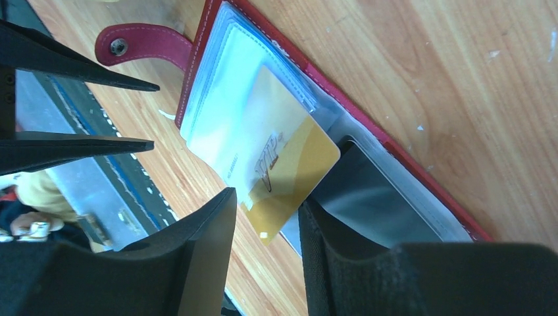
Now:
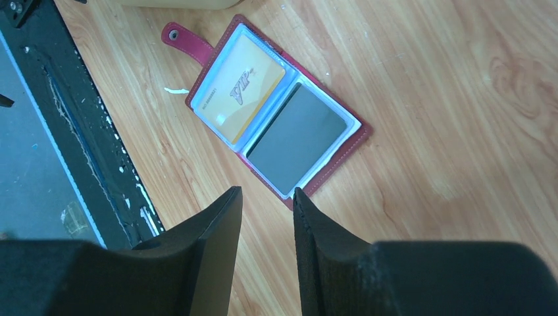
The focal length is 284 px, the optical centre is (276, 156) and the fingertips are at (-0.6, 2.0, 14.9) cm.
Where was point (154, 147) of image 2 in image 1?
[171, 178]
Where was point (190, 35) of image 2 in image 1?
[157, 32]
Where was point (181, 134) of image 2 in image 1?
[194, 171]
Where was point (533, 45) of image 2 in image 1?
out of view
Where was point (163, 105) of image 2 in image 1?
[164, 131]
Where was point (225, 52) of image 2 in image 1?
[210, 63]
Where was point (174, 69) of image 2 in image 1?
[159, 82]
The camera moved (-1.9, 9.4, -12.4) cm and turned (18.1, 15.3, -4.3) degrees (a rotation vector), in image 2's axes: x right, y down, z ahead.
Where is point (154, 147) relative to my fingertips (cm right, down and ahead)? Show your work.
Same point in image 1: (171, 178)
Lens distortion: small
Corrected for the turn = (171, 178) rotated by (-18.1, -15.3, 4.3) degrees = (53, 272)
Parallax in y = 272 − 147 = 125 px
Pixels from centre = 272 − 156 = 116 px
Depth = (focal length × move down − pixels from centre × move ahead) / parallax = (284 × 9.4 − 116 × (-12.4)) / 125 = (2669.6 − (-1438.4)) / 125 = 4108 / 125 = 32.9 cm
Right of the camera ≈ -14.3 cm
Down from the camera ≈ -1.1 cm
From the fingertips = (right, down, depth) − fingertips = (-14.3, -1.1, 32.9) − (-0.6, 2.0, 14.9) = (-13.7, -3.1, 18.0) cm
Between the fingers? no
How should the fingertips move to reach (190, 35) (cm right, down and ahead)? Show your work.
Same point in image 1: (157, 32)
Lens distortion: small
Corrected for the turn = (157, 32) rotated by (-18.1, -15.3, 4.3) degrees = (79, 107)
Parallax in x = 79 − 190 = -111 px
Pixels from centre = 79 − 276 = -197 px
Depth = (focal length × move right − pixels from centre × move ahead) / parallax = (284 × (-1.9) − (-197) × (-12.4)) / (-111) = (-539.6 − 2442.8) / (-111) = -2982.4 / (-111) = 26.9 cm
Right of the camera = (x − centre x) × depth / focal length = (190 − 276) × 26.9 / 284 = -8.1 cm
Down from the camera = (y − centre y) × depth / focal length = (35 − 156) × 26.9 / 284 = -11.5 cm
From the fingertips = (right, down, depth) − fingertips = (-8.1, -11.5, 26.9) − (-0.6, 2.0, 14.9) = (-7.5, -13.5, 12.0) cm
Between the fingers? no
